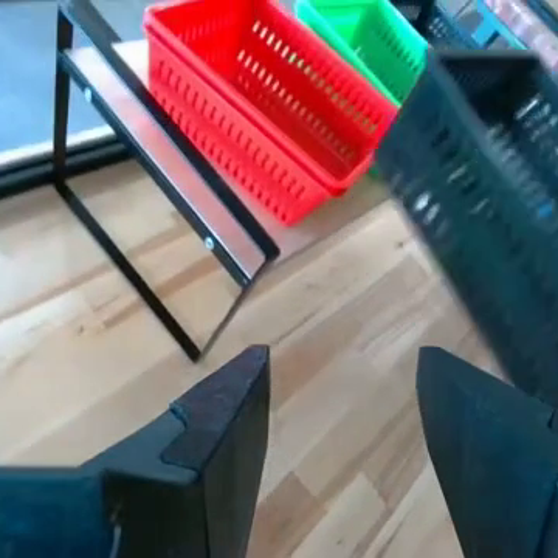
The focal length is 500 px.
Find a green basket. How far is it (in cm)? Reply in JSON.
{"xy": [360, 25], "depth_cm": 45.8}
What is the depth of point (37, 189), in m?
0.428
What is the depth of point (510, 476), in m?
0.069
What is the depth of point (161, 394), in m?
0.388
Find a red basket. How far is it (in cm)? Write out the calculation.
Pixel: (323, 121)
Edges: (202, 151), (308, 31)
Size in pixels = √((308 − 202)² + (151 − 31)²) = 160 px
Actual size ≈ 10.6 cm
Depth = focal length × actual size / size in pixels = 500 × 10.6 / 160 = 33.1 cm
